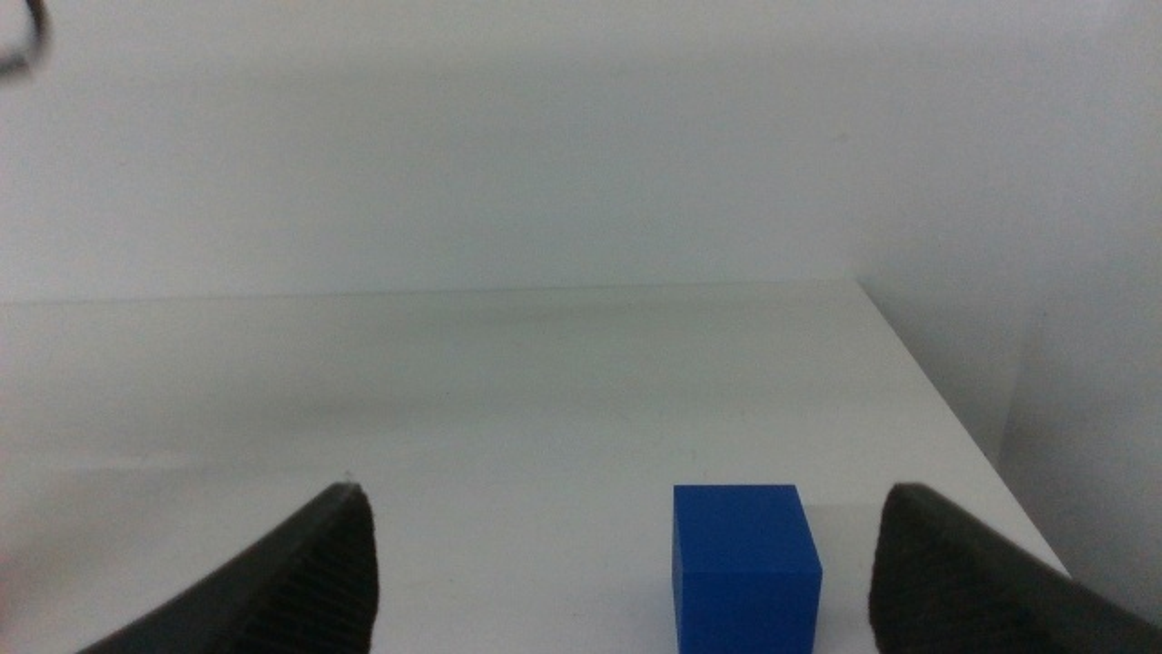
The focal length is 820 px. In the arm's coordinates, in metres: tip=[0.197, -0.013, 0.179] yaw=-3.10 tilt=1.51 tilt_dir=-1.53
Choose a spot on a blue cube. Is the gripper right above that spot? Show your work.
Blue cube: pixel (748, 571)
Spot straight below the gripper: below the picture
Error right in the picture ≈ 0.050 m
Error up in the picture ≈ 0.140 m
Picture right, in the arm's axes = (cos(yaw), sin(yaw)) = (cos(-3.10), sin(-3.10)) = (-0.999, -0.042)
Picture up, in the arm's axes = (-sin(yaw), cos(yaw)) = (0.042, -0.999)
Move = error right × picture right + error up × picture up = 0.050 × (-0.999, -0.042) + 0.140 × (0.042, -0.999) = (-0.044, -0.142) m
Target = tip + move = (0.197, -0.013) + (-0.044, -0.142) = (0.153, -0.155) m
Length of the move = √((-0.044)² + (-0.142)²) = 0.149 m
Lined up (within 0.02 m)? 0.149 ≥ 0.02, so no
